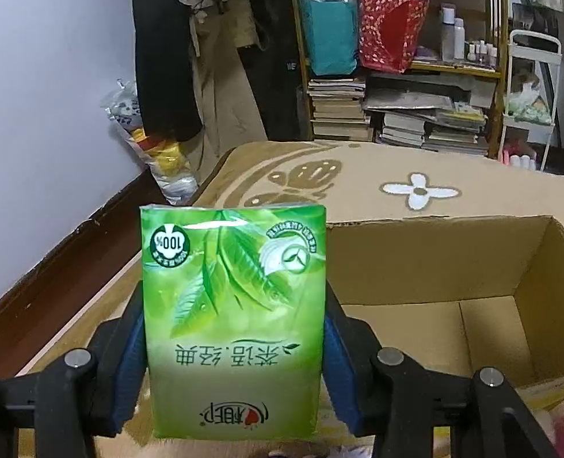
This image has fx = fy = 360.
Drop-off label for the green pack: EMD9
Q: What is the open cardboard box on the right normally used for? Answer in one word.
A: Storage
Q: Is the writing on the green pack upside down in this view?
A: Yes, it is upside down.
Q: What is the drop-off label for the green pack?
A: The drop-off label for the green pack is EMD9.
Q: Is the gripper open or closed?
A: The gripper is closed around the green pack, with its fingers held apart by it.
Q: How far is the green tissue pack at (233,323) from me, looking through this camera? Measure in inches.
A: 3.6
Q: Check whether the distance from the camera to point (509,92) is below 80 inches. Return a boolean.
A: True
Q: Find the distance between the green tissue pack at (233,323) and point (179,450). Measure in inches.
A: 9.1
